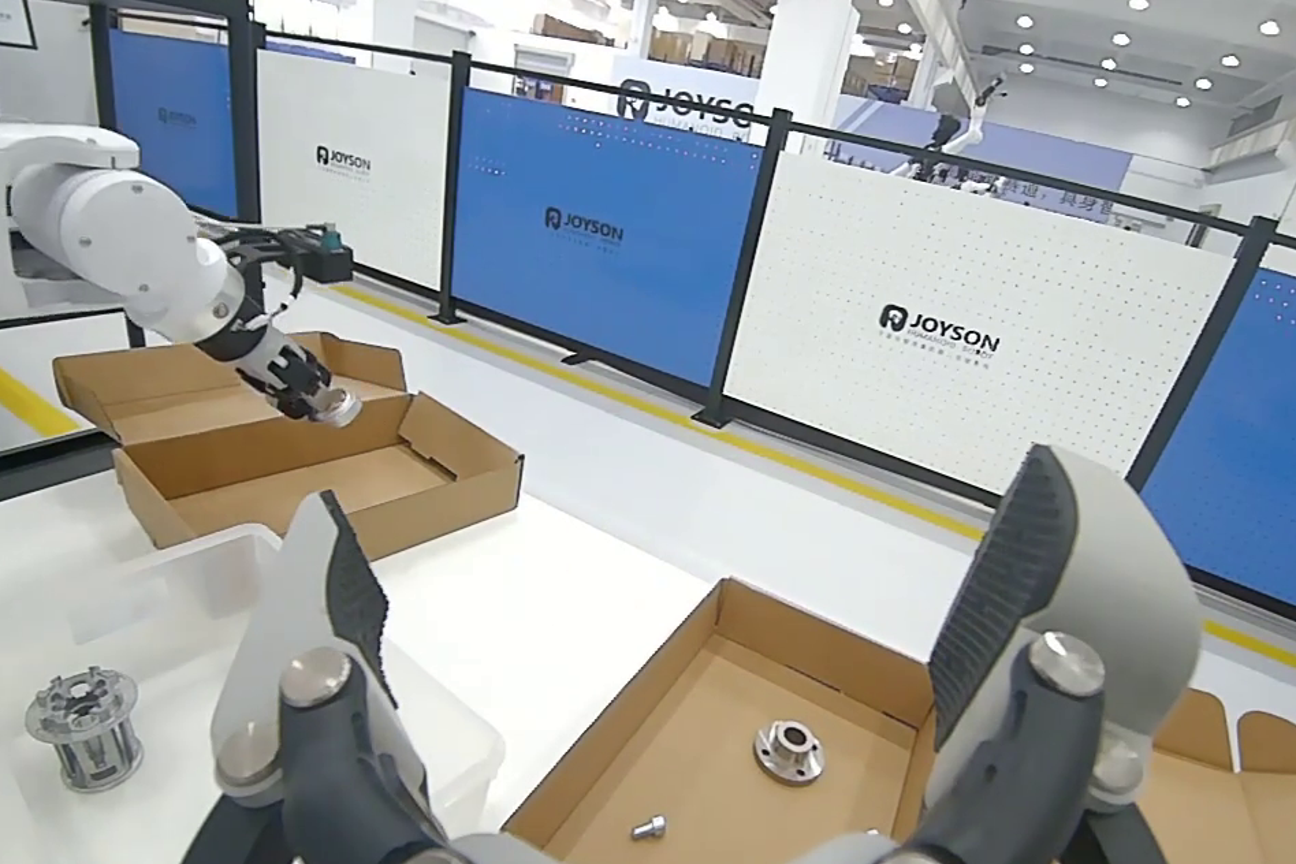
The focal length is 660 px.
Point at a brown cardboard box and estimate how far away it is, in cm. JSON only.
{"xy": [203, 461], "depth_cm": 65.2}
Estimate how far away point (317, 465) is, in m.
0.744
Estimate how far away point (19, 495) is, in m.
0.610
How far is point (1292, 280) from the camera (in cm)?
116.4
